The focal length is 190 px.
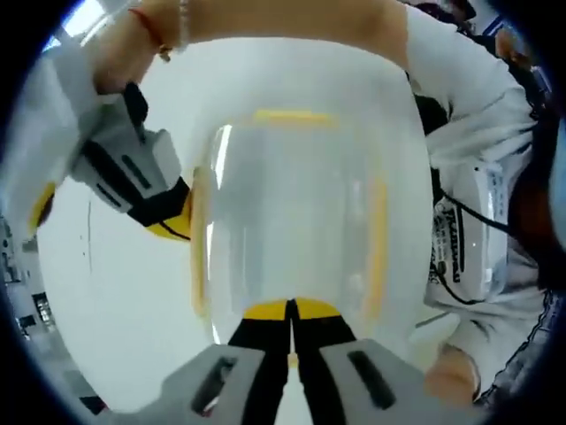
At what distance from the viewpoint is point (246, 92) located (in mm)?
211

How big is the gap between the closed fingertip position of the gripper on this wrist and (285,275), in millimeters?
78

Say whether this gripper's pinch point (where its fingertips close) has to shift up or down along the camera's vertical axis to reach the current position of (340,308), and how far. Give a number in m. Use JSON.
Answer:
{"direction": "down", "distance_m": 0.068}

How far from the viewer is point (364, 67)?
8.80 inches

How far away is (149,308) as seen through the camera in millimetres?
188

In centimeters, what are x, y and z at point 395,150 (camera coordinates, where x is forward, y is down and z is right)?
(21.5, -8.3, 14.9)

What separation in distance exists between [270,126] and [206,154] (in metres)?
0.084

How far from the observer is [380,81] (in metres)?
0.223

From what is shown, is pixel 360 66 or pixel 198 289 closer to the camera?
pixel 198 289

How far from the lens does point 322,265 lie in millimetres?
202

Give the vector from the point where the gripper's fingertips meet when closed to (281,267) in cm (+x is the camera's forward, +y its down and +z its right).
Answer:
(7.5, 1.1, -0.3)

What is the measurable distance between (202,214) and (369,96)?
0.281 meters

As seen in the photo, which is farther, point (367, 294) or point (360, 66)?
point (360, 66)

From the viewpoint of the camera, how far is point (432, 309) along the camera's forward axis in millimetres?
212

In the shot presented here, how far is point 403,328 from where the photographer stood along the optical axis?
20.0 cm

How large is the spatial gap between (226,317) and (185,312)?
0.059 meters

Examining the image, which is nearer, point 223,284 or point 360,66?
point 223,284

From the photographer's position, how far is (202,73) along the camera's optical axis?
21.1 centimetres

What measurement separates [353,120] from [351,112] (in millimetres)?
13

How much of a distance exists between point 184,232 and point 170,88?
0.256m

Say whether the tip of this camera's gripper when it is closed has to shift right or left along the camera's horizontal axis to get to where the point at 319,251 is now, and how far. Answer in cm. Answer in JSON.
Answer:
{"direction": "right", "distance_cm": 3.9}

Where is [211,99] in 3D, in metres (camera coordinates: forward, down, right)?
(0.209, -0.154, -0.104)

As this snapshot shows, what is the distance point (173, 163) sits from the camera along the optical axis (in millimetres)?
89

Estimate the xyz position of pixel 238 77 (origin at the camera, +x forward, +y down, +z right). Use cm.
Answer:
(21.2, -19.4, -7.0)

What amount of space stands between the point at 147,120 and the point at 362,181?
0.325 metres
